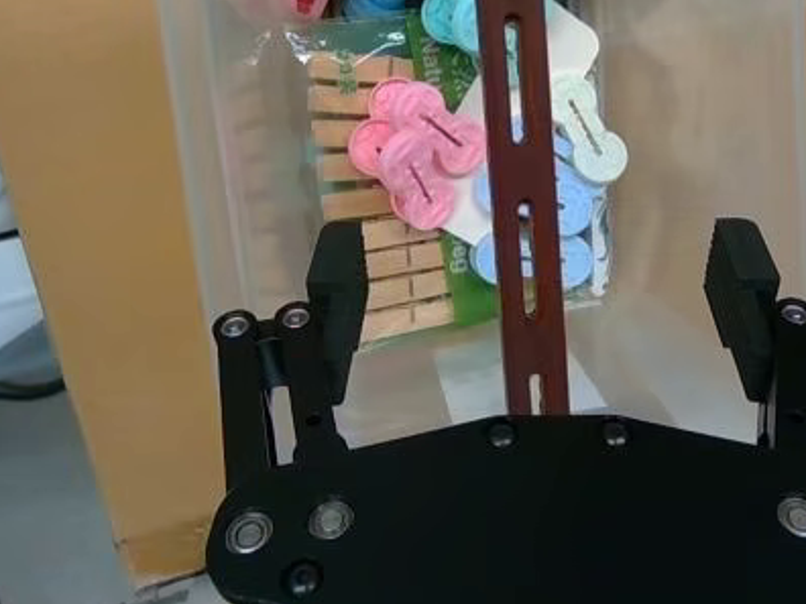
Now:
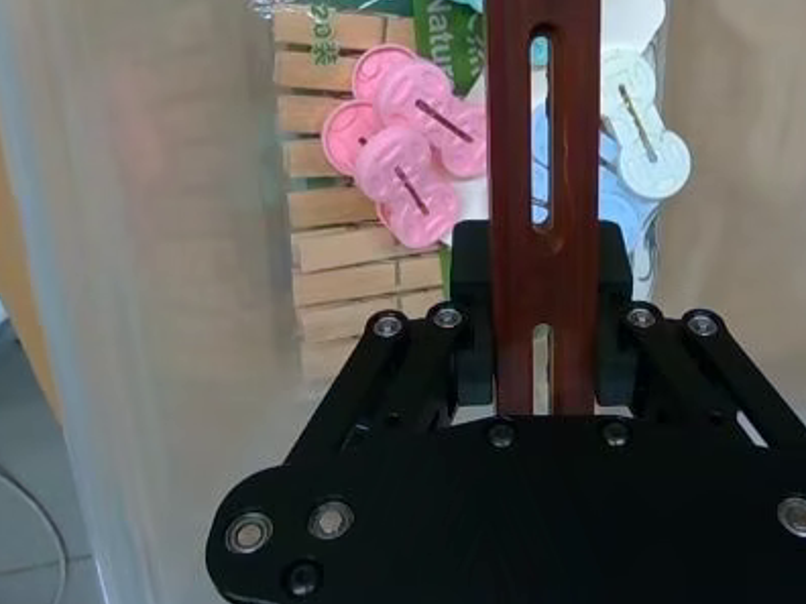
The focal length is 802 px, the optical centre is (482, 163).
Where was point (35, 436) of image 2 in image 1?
out of view
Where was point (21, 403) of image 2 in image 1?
out of view
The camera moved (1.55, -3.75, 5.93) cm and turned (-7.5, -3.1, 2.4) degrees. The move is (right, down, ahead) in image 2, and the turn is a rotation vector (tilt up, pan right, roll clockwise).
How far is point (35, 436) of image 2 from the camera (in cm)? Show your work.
Match in image 1: out of view, so can't triangulate
Depth ~ 89.8 cm
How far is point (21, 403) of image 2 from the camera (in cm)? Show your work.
Match in image 1: out of view, so can't triangulate
Depth ~ 88.7 cm
